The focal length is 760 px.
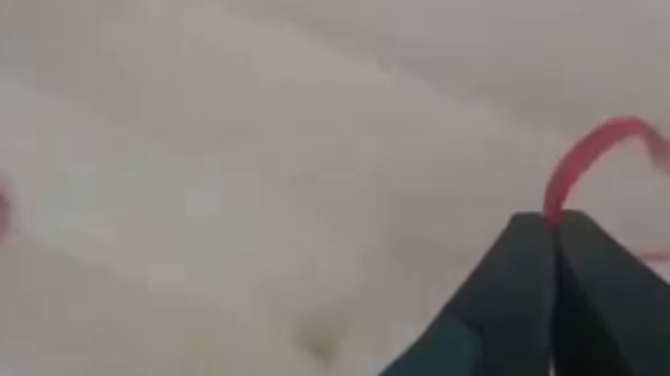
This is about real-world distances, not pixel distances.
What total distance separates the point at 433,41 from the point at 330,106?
38 mm

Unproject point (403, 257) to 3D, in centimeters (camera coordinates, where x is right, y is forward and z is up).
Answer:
(2.2, 23.8, -2.1)

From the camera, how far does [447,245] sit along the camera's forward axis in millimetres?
235

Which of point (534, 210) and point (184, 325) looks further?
point (184, 325)

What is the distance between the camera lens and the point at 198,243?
253mm

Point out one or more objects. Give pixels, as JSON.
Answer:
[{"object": "red band", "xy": [610, 132]}]

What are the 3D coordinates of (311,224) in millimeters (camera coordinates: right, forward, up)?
(-6, 245, -11)

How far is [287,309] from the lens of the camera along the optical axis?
24.7 cm

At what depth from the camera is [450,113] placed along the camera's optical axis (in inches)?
9.21

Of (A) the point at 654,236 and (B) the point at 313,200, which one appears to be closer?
(A) the point at 654,236

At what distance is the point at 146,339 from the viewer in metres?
0.26

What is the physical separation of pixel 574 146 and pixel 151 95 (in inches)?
5.32

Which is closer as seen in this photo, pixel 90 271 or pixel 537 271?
pixel 537 271

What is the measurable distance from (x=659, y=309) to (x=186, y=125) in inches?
7.86

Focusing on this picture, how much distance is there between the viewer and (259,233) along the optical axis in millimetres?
249

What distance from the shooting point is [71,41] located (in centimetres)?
26.2

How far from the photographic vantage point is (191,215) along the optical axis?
0.25 metres

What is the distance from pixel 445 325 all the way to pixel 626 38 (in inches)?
7.00
